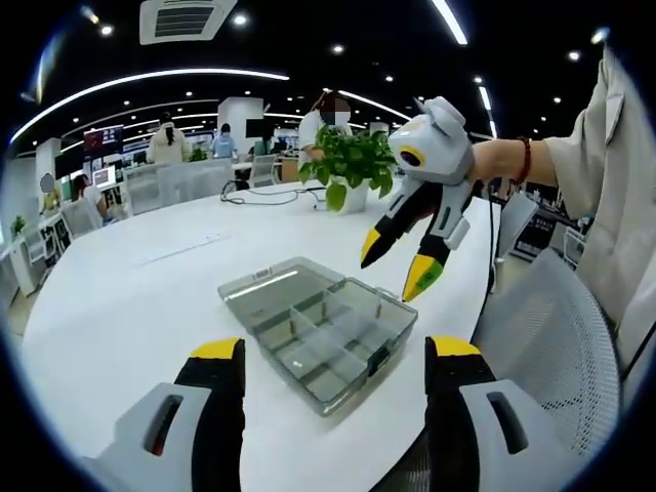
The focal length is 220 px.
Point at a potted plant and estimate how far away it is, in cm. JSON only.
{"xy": [356, 161], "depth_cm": 65.8}
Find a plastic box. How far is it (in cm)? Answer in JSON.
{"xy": [318, 313], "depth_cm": 28.1}
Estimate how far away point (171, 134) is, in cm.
156.5
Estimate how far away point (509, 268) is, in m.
1.99
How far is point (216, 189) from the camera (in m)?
1.05
